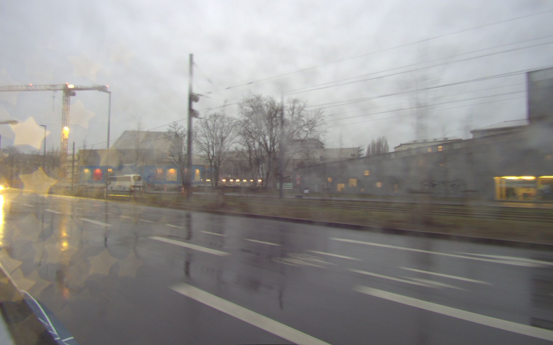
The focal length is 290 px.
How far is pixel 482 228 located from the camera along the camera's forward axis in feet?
29.0

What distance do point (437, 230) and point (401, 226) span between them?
38.6 inches

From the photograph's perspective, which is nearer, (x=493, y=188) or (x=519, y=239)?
(x=519, y=239)

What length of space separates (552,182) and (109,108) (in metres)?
42.5

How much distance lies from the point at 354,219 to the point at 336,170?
35299mm

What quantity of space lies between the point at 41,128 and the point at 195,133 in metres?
25.7

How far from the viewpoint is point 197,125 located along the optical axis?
58.9m

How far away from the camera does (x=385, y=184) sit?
4056cm

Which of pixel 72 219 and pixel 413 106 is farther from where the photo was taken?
pixel 72 219

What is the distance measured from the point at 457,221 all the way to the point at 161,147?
59033 mm

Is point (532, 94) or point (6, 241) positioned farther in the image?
point (532, 94)

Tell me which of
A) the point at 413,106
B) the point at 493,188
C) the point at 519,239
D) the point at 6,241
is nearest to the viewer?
the point at 519,239

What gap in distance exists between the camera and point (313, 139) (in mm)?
65131

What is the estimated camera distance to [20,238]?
815 centimetres

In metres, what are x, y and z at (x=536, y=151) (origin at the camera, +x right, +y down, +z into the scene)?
(27.33, -1.98, 29.72)

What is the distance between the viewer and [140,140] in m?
21.7

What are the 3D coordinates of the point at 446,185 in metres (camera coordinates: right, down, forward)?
(21.40, 1.65, 35.24)

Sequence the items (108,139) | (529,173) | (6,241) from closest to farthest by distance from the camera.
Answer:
(6,241) → (108,139) → (529,173)

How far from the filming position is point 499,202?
31.6 m

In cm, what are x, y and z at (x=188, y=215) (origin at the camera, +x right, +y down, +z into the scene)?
(-403, 206, 1378)

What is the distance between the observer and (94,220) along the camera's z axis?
12.0 meters

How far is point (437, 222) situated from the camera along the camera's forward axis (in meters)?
9.34

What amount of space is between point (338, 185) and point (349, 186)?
1.92 m
